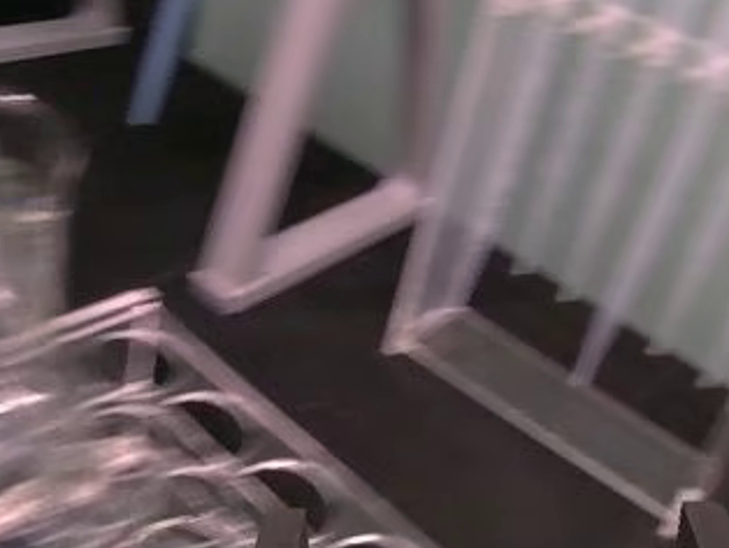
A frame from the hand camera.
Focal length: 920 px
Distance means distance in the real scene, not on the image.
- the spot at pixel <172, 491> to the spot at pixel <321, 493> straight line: 5.7 cm
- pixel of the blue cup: no blue cup in view
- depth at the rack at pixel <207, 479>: 35.1 cm
